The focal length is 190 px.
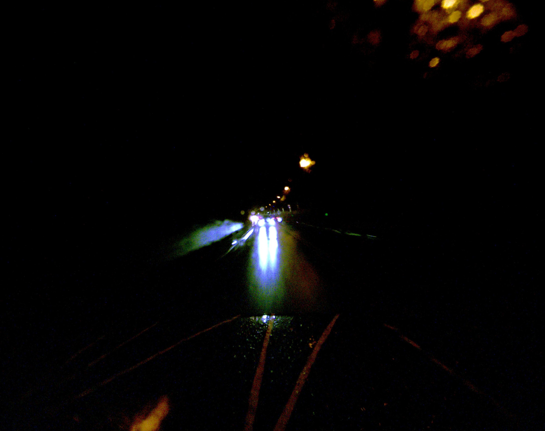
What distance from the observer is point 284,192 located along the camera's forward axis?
2865cm

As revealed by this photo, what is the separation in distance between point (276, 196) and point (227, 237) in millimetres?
20414

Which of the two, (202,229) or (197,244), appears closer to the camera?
(197,244)

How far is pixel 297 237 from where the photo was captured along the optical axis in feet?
45.7

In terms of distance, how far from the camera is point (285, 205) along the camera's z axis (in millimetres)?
55992

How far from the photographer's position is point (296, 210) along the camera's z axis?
43.3 m

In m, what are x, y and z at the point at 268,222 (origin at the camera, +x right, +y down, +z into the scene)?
(-0.80, 0.71, 28.20)

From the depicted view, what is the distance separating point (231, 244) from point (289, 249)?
10.6 ft

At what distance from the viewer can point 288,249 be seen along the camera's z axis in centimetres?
948

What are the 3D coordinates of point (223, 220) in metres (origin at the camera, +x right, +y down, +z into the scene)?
(-3.53, 0.22, 13.59)

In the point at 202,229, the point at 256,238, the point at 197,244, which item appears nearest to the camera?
the point at 197,244

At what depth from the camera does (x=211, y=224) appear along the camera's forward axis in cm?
1062

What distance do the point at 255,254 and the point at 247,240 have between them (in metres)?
5.06

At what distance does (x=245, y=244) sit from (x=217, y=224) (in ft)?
7.35

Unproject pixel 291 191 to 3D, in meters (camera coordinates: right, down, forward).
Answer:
(2.56, -3.67, 27.10)

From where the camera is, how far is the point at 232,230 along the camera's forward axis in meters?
15.5

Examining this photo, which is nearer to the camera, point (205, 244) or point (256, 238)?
point (205, 244)

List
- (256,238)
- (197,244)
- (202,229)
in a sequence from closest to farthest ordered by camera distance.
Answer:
(197,244) → (202,229) → (256,238)

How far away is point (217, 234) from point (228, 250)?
301 cm

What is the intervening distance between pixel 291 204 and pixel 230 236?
34.6 meters

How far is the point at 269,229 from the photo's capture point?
2831 centimetres

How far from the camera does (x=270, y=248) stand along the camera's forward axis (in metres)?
9.75
